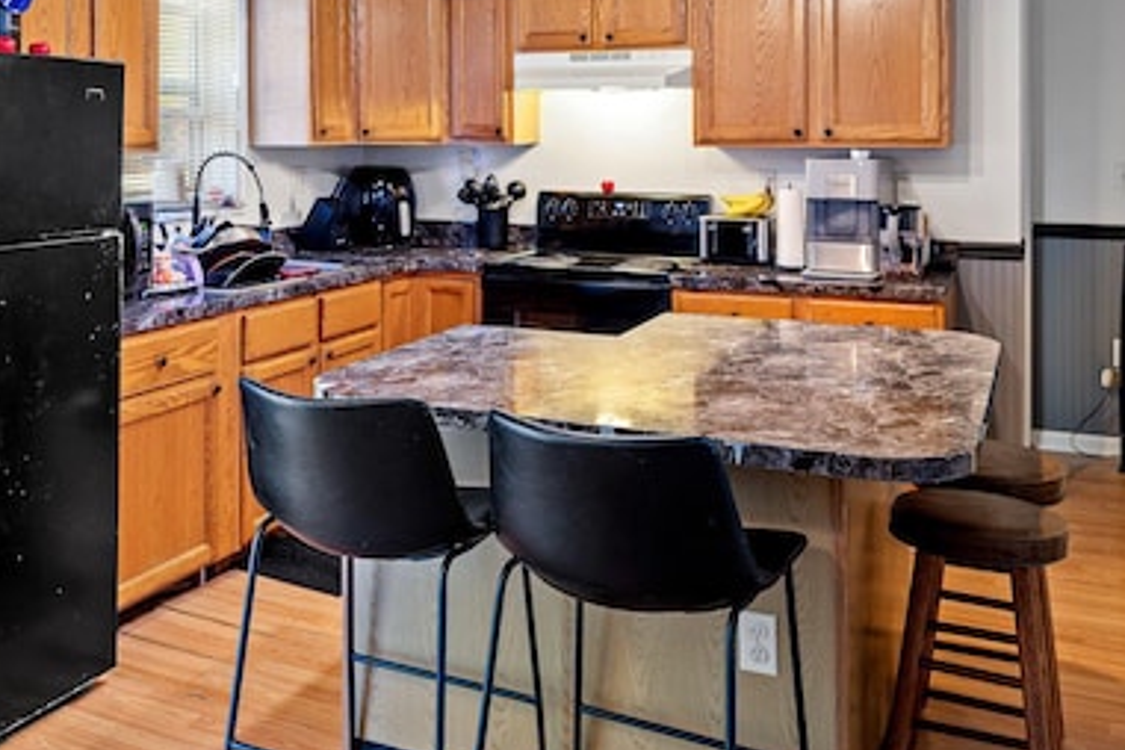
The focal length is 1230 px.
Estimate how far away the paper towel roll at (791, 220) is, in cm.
462.1
